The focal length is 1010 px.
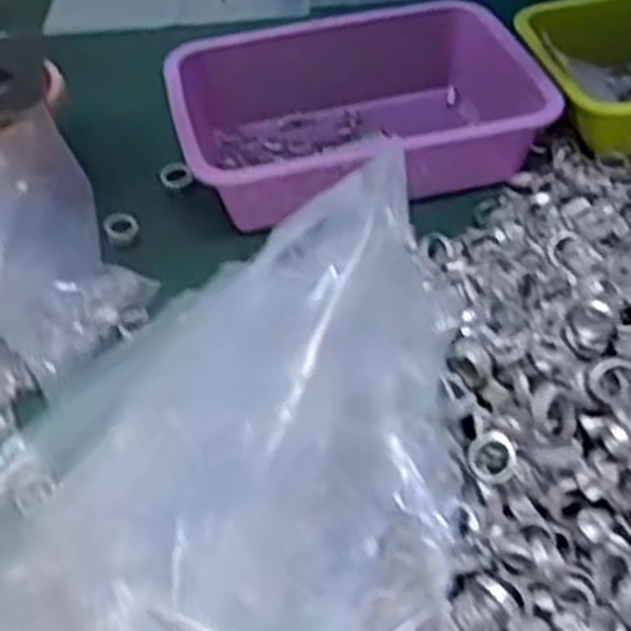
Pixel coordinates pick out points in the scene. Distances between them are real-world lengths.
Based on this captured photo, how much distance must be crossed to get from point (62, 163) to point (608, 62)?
54.1 cm

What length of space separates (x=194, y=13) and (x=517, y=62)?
16.30 inches

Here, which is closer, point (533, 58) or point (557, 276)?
point (557, 276)

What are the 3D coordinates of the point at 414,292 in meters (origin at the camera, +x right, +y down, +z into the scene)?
(0.050, -0.012, 0.509)

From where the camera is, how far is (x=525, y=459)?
1.756 feet

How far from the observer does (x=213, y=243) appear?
0.861 m

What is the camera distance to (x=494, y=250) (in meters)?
0.749

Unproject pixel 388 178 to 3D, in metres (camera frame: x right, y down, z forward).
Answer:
(0.034, -0.063, 0.460)

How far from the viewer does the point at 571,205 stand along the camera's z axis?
2.523ft

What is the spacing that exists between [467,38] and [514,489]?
500 mm

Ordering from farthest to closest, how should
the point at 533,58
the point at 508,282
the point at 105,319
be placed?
1. the point at 533,58
2. the point at 105,319
3. the point at 508,282

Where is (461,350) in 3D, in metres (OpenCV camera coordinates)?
(0.080, 0.018, 0.557)

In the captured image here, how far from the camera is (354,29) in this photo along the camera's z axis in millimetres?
908

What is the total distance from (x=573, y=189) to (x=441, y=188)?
11.2 centimetres

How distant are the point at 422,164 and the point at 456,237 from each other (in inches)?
3.91

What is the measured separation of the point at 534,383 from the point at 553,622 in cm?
11.7

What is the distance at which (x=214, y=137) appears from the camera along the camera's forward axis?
35.75 inches

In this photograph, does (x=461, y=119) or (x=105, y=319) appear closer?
(x=105, y=319)

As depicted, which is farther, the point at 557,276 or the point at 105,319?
the point at 105,319

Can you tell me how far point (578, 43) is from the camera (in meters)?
0.961

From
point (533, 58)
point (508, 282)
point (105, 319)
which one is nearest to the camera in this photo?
point (508, 282)

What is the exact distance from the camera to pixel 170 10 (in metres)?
1.108

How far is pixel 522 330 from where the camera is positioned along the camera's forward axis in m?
0.563
